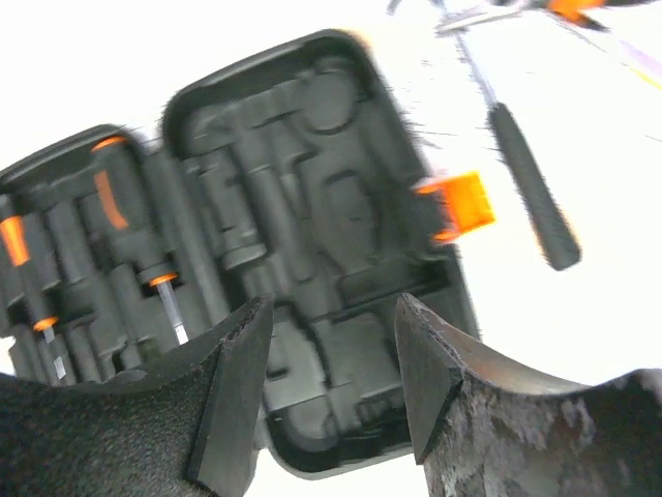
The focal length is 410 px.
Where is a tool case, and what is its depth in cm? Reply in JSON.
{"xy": [281, 176], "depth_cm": 25.6}
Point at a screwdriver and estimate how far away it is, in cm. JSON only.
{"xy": [118, 183], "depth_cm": 25.4}
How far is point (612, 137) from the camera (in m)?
0.245
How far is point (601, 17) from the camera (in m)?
0.244
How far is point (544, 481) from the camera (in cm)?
5.0
